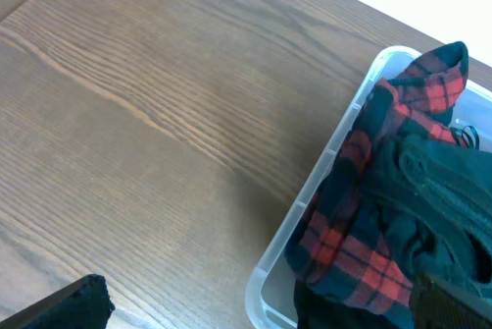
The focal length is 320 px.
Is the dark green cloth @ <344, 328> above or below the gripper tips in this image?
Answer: below
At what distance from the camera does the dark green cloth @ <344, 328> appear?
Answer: 9.8in
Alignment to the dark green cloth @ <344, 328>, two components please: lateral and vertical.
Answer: right: 2.9in; down: 5.7in
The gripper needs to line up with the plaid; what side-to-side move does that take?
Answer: right: 2.6in
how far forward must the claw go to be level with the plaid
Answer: 4.6in
